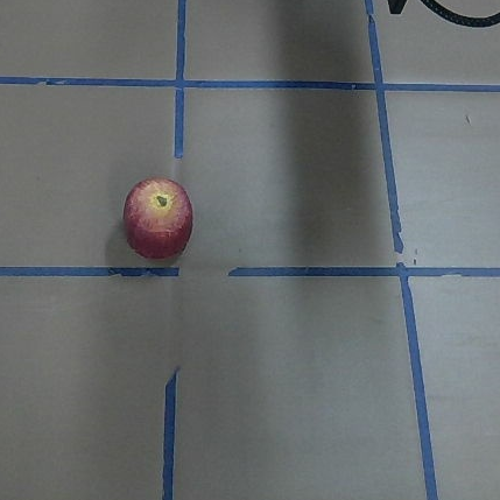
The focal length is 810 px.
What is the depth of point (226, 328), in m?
0.83
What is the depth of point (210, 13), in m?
1.03
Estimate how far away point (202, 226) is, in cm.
88.2
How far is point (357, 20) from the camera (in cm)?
103.2
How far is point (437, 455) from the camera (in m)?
0.77
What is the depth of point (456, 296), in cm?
85.8
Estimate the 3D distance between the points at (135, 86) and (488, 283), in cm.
45.7
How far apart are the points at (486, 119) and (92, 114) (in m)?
0.47
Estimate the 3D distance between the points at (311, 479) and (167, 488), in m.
0.14
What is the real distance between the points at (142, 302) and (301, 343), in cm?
16.7
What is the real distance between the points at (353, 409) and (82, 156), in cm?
39.8
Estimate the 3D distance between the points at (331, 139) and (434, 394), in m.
0.30
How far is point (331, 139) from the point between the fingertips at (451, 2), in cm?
34.4
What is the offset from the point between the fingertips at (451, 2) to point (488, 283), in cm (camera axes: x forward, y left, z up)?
24.8, -10.4, -25.4
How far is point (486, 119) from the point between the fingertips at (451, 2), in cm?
38.2
